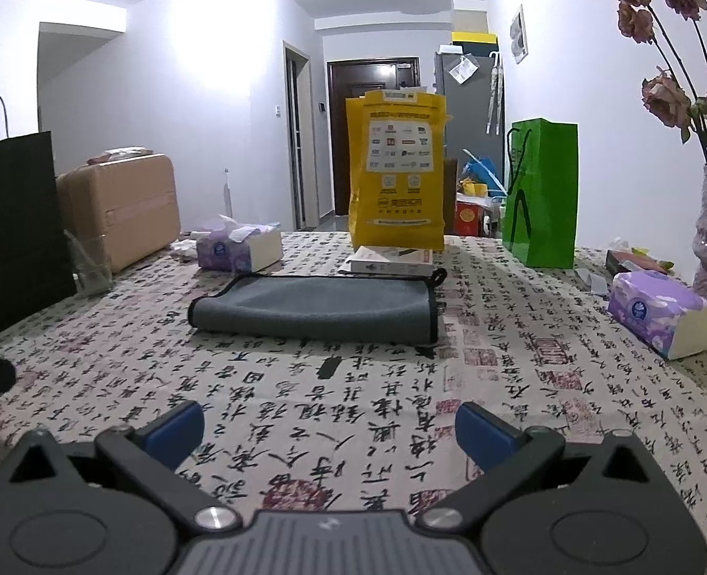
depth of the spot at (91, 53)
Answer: ~106.2 inches
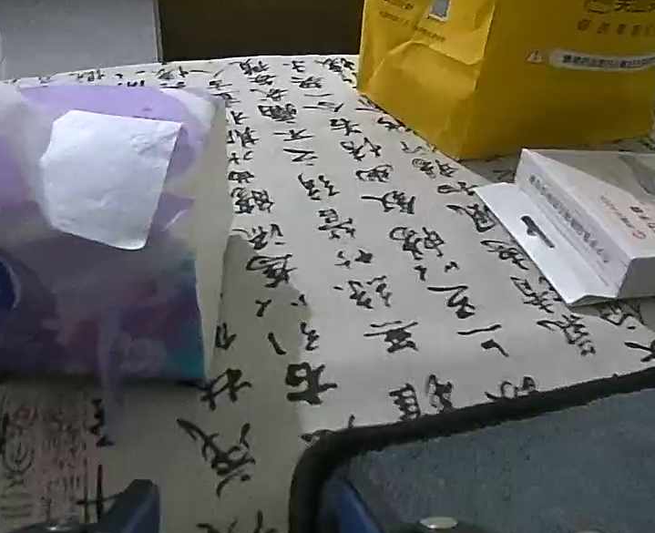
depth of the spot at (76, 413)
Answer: ~7.6 inches
